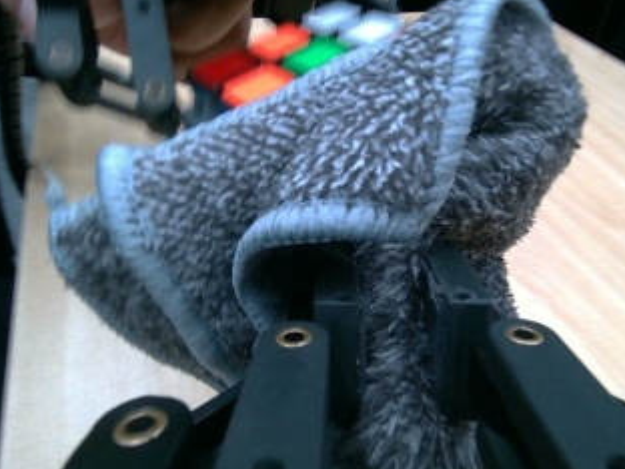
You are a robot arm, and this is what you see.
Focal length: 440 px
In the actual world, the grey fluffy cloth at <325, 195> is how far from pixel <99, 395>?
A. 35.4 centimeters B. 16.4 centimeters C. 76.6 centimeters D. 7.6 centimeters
B
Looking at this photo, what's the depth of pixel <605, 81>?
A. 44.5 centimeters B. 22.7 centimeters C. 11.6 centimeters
A
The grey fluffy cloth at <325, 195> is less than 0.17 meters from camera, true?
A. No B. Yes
B
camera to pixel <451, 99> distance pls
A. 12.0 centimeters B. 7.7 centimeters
B
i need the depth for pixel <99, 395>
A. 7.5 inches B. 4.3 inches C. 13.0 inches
A
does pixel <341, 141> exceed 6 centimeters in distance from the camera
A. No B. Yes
B
